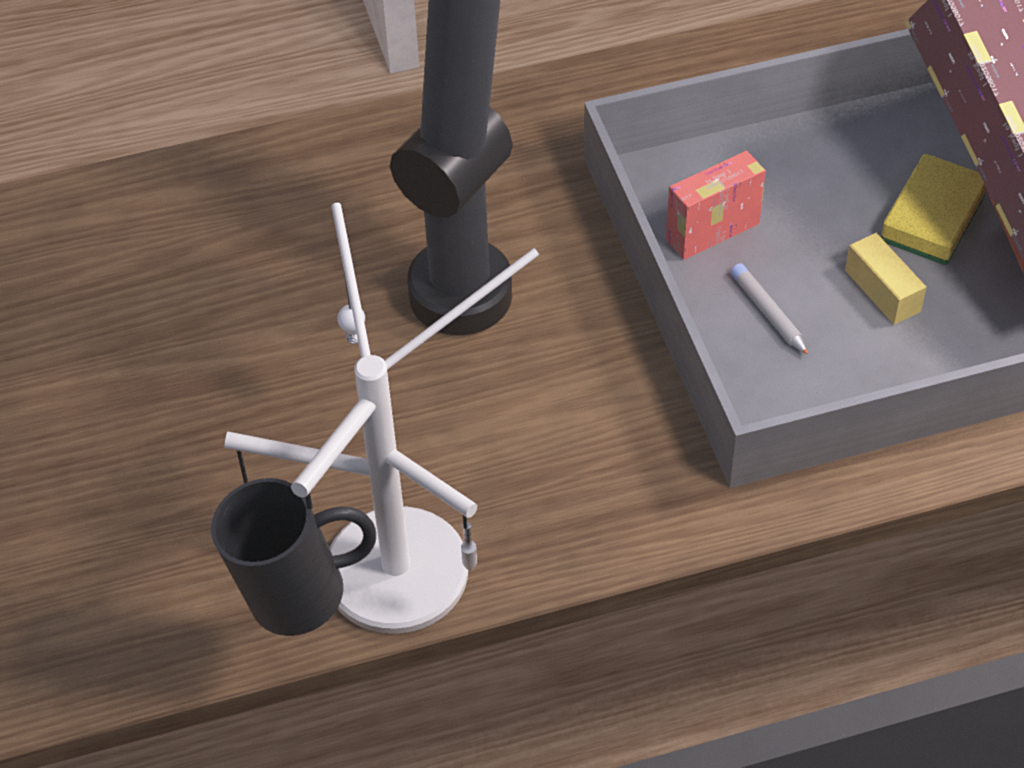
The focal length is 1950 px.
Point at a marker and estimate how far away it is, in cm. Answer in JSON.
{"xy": [768, 307], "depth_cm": 173.3}
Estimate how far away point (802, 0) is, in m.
3.06
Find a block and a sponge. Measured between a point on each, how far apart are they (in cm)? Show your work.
Block: pixel (885, 278), depth ≈ 171.9 cm
Sponge: pixel (934, 209), depth ≈ 178.1 cm
Gap in the image plane ≈ 8.7 cm
Depth gap = 178.1 - 171.9 = 6.2 cm
Straight-line distance = sqrt(gap in the image plane^2 + depth gap^2) = sqrt(8.7^2 + 6.2^2) = 10.7 cm
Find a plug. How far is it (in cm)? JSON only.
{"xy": [468, 549], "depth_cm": 145.6}
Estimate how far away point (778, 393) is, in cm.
169.1
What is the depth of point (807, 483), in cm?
163.7
